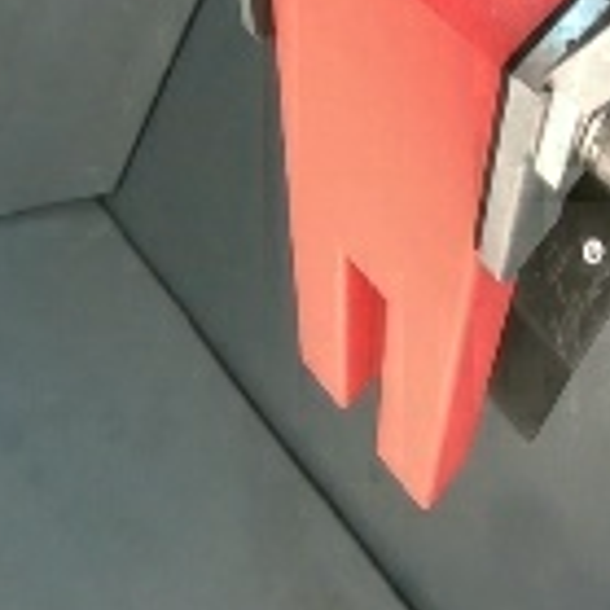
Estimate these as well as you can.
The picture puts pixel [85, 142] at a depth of 47.3 cm.
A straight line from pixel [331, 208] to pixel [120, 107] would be 32.4 cm long.
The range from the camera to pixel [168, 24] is 44.6 cm.
